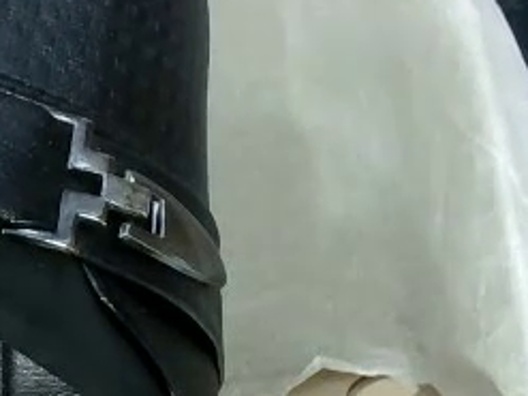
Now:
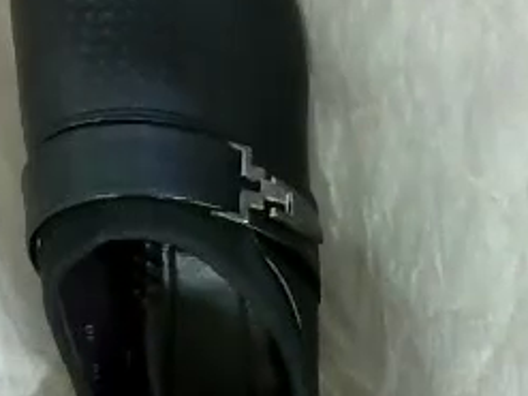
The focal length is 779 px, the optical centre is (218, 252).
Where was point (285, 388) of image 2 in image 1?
moved
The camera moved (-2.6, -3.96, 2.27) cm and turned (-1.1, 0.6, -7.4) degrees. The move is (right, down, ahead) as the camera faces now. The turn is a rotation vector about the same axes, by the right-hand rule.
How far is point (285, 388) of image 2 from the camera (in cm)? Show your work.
In image 1: it moved, so can't triangulate
Estimated depth ≈ 22.1 cm
